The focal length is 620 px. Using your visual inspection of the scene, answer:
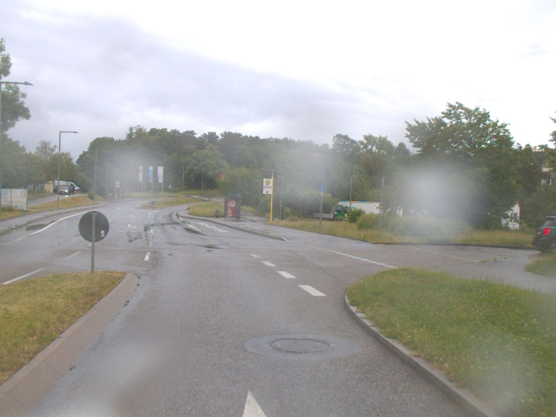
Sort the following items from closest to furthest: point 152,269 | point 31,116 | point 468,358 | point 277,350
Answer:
point 468,358 → point 277,350 → point 152,269 → point 31,116

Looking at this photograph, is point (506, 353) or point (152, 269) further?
point (152, 269)

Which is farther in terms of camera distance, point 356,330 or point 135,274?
point 135,274

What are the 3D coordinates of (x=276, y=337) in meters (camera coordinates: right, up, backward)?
(-0.02, -1.48, -7.51)

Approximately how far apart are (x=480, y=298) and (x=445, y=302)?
689mm

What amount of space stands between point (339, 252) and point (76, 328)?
15719 millimetres

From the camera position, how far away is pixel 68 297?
9385 millimetres

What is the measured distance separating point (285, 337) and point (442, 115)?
3580cm

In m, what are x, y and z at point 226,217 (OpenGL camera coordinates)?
(-5.35, -0.84, -64.20)

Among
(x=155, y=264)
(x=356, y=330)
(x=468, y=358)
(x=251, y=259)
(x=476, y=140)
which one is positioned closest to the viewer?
(x=468, y=358)

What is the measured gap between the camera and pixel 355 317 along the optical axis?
890cm

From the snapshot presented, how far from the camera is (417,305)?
8722mm

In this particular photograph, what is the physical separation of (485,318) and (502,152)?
36384mm

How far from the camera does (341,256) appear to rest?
67.4 ft

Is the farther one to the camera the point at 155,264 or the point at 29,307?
the point at 155,264

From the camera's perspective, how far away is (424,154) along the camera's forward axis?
135 ft

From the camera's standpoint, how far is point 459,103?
40439 millimetres

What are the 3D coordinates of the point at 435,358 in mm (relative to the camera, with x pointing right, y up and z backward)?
(1516, -1380, -6070)

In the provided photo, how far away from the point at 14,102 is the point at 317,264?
30092 millimetres

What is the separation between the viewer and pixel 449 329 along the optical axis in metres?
6.98

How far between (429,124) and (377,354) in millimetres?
37997

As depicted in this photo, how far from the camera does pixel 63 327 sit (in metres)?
7.20

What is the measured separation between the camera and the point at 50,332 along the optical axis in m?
6.94
